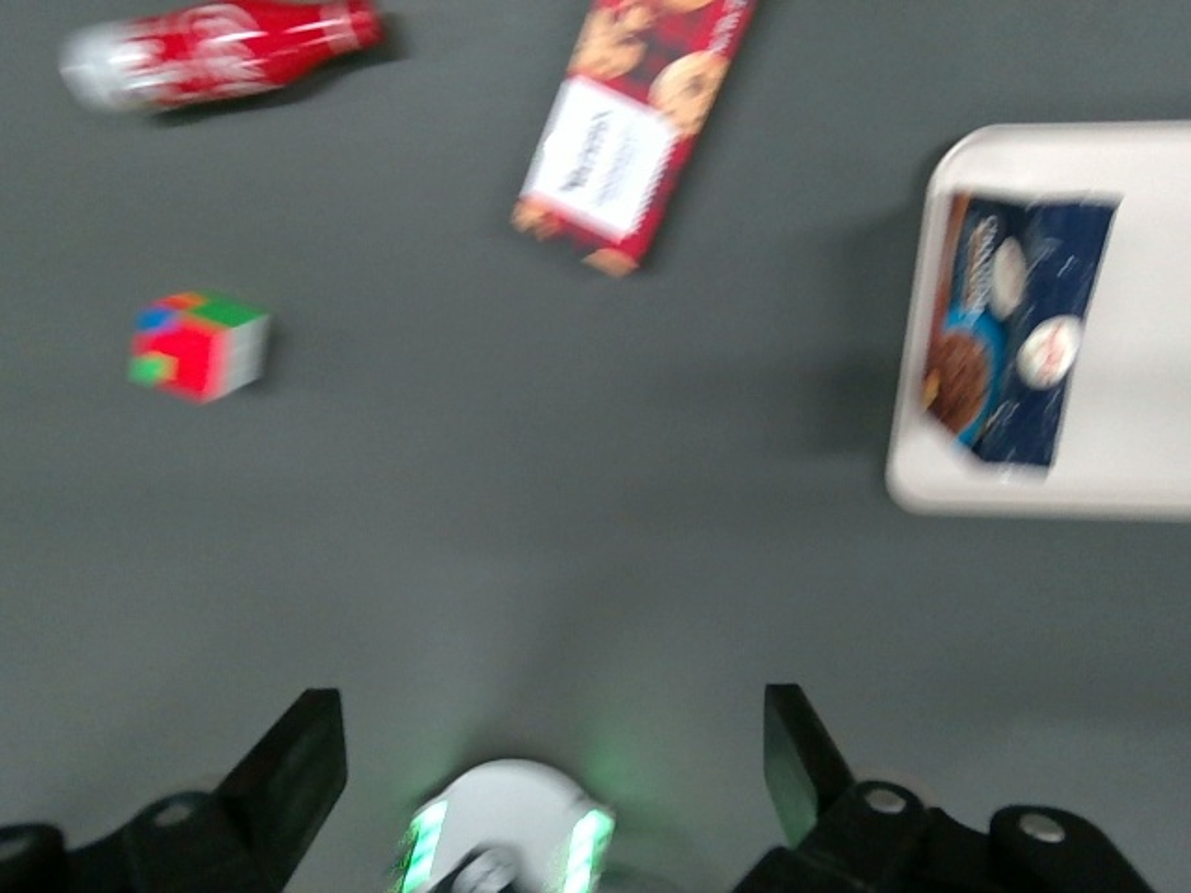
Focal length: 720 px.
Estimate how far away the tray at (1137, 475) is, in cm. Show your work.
Real size ≈ 26.3 cm
Edge pixels: (1037, 125), (1037, 516)
Apparent size = 516 − 125 = 391 px
Distance from the camera = focal length × real size / apparent size = 720 × 26.3 / 391 = 48.4 cm
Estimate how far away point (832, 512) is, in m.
0.537
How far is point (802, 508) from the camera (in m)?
0.536
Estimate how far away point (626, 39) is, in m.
0.401
